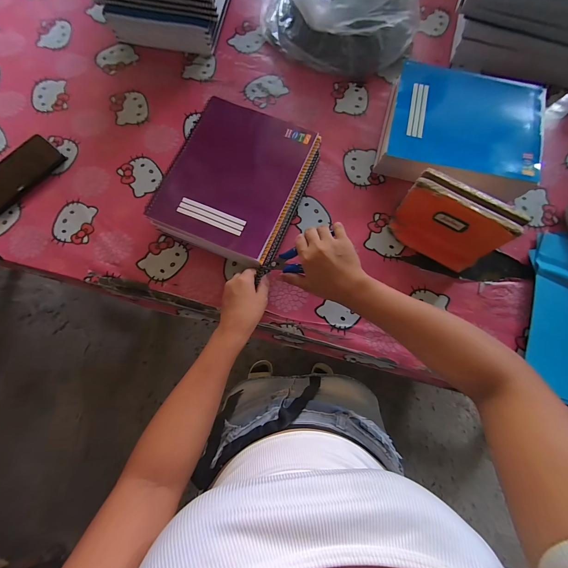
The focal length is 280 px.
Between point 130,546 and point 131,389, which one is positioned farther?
point 131,389

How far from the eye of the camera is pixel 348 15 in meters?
0.498

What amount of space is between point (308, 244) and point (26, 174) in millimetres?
545

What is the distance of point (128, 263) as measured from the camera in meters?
0.491

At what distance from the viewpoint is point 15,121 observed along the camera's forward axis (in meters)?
0.576

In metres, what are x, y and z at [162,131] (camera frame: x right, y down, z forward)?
(-0.237, -0.298, 0.565)

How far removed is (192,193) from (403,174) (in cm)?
37.6

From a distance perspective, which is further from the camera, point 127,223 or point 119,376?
point 119,376

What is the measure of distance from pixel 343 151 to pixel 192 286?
0.379m

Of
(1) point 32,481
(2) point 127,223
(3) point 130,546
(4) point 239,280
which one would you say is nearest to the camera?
(3) point 130,546

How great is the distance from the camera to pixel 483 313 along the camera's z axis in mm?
453

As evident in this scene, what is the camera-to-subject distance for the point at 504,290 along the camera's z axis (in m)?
0.468

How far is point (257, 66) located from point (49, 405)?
62.99 inches

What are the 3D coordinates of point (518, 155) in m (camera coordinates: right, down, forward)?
(0.398, -0.216, 0.475)

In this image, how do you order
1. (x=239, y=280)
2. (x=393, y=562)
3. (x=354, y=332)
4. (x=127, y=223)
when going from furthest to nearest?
(x=127, y=223), (x=354, y=332), (x=239, y=280), (x=393, y=562)

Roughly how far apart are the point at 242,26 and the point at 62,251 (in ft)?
1.955

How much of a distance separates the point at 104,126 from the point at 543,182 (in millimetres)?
859

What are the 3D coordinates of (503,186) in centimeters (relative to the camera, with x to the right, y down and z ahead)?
(38.2, -16.7, 48.6)

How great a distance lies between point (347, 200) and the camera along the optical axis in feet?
1.710

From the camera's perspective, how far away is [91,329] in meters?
1.325

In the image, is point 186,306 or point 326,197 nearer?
point 186,306

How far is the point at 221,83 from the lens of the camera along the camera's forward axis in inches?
23.31

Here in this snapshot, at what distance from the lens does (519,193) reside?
1.573 feet
